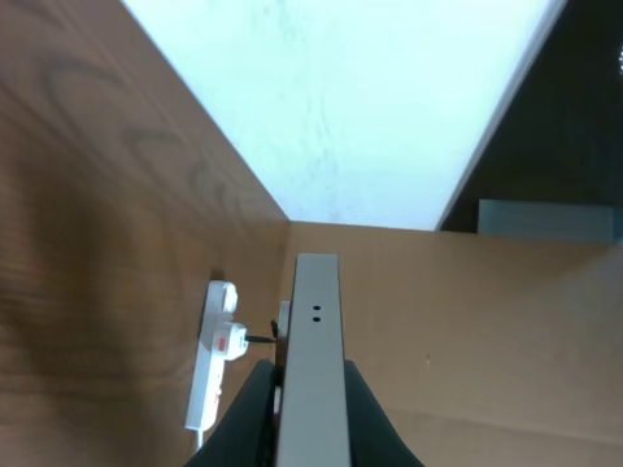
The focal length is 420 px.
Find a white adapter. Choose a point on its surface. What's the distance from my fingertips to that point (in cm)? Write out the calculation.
Where the fingertips would meet: at (304, 383), depth ≈ 9.5 cm
White adapter: at (222, 343), depth ≈ 57.5 cm
Forward = object depth − fingertip depth = 57.5 − 9.5 = 48.0 cm
Right of the fingertips ≈ -11.6 cm
Down from the fingertips ≈ 11.5 cm
Distance = √(forward² + right² + down²) = √(48.0² + (-11.6)² + 11.5²) = 50.7 cm
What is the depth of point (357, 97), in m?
0.48
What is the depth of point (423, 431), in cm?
88.7
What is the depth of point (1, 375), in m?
0.28
